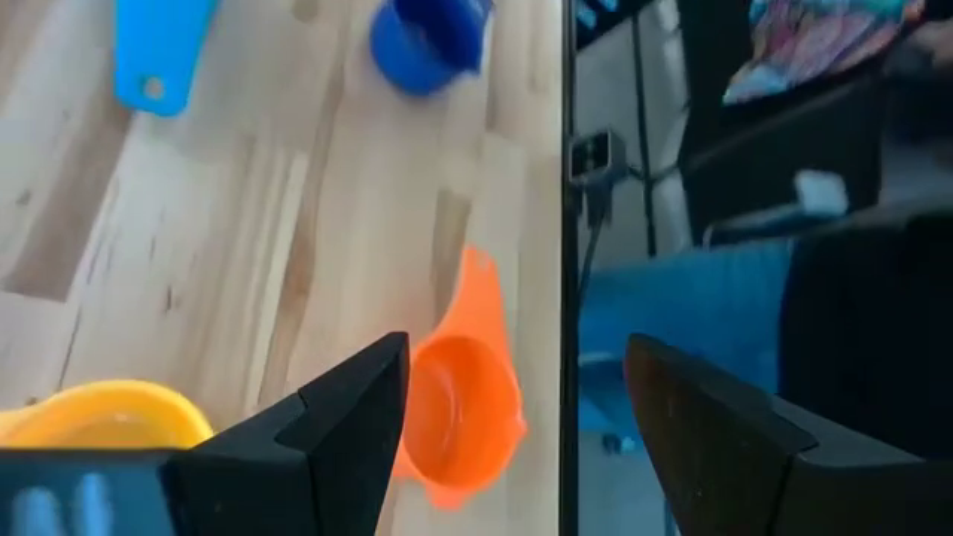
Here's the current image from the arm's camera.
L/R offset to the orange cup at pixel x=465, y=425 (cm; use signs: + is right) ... -2.0
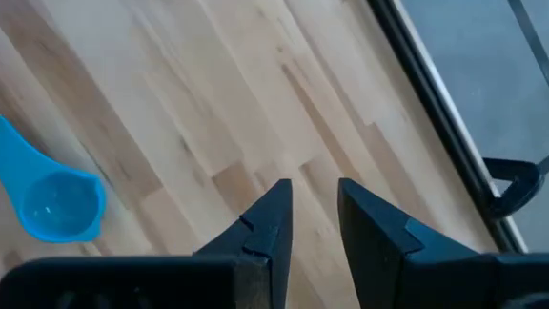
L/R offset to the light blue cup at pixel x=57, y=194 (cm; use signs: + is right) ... -23.0
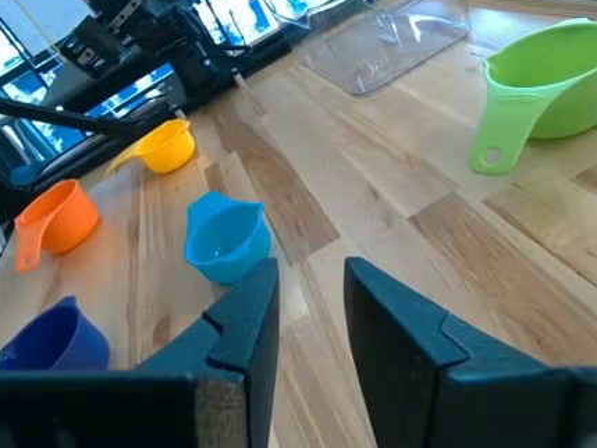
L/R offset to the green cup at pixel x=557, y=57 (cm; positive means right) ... +19.1
